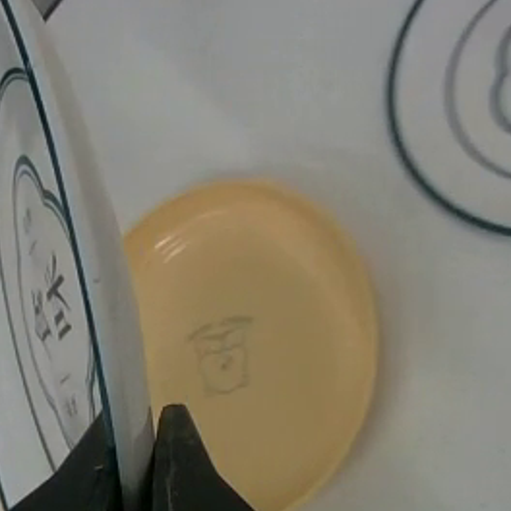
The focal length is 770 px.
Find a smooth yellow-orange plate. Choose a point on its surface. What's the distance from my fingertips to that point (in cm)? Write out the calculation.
Where the fingertips would meet: at (147, 422), depth ≈ 14.9 cm
Smooth yellow-orange plate: at (254, 289), depth ≈ 43.1 cm
Ahead = object depth - fingertip depth = 43.1 - 14.9 = 28.2 cm
Right of the fingertips ≈ 5.0 cm
Down from the fingertips ≈ -3.8 cm
Straight-line distance = √(ahead² + right² + down²) = √(28.2² + 5.0² + (-3.8)²) = 28.9 cm
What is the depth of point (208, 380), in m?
0.438
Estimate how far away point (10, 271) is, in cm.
20.0
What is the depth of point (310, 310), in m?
0.406
